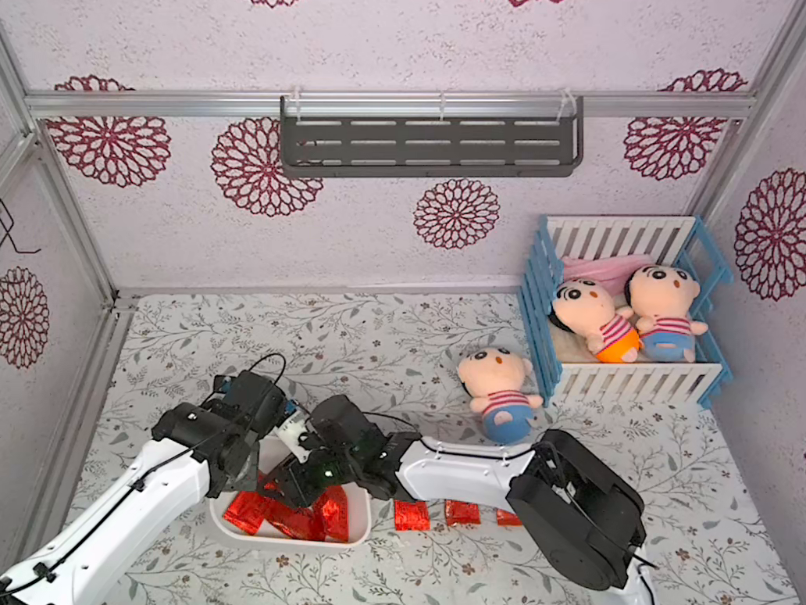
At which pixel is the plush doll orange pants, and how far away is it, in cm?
(586, 306), 102.8 cm
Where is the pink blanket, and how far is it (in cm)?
(615, 273), 112.2 cm
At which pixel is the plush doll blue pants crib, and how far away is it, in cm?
(665, 296), 101.7 cm
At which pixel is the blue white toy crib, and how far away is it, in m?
(615, 310), 1.047 m
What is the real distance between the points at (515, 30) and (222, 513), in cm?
84.4
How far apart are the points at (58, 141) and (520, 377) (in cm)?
90.3
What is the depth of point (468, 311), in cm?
121.0
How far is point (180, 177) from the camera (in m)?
1.071
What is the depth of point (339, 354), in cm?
113.4
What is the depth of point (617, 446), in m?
1.005
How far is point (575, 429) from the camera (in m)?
1.029
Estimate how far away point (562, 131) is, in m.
0.952
